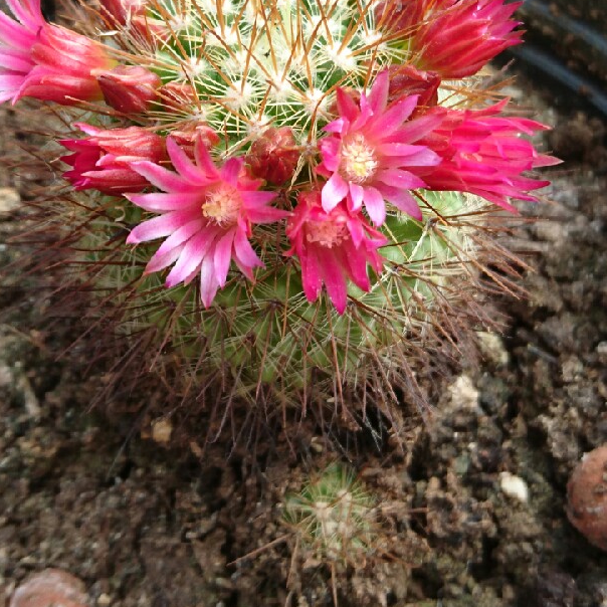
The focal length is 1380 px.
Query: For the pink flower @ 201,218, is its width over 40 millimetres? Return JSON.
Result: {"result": false}
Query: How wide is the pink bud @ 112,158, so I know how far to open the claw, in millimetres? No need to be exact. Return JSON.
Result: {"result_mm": 7}
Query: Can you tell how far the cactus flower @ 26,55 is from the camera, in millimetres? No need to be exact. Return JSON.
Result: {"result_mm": 156}
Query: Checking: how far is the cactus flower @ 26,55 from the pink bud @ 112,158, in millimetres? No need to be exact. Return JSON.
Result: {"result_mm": 19}
